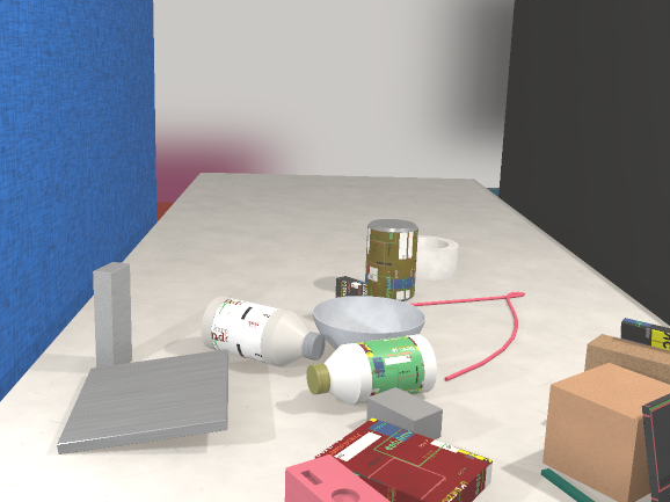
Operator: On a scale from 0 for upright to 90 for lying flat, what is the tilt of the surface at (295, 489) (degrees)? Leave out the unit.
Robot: 0
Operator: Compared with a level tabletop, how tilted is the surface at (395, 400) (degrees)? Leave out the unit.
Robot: 0
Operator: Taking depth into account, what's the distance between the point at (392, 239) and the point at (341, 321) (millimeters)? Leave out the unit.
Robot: 192
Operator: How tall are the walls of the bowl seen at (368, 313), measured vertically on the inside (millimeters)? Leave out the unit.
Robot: 47
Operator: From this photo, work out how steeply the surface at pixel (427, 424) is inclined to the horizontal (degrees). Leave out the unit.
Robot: 90
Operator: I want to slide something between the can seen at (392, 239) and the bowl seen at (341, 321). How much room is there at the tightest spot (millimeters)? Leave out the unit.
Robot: 145
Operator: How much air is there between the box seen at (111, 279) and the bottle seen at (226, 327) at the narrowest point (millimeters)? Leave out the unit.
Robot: 80
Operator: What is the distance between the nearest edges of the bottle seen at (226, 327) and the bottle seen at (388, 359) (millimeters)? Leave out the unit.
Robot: 37
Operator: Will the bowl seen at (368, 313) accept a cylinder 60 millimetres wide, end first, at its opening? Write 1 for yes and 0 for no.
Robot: 1
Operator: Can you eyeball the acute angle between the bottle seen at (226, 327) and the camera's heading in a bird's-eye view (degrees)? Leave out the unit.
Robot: 62
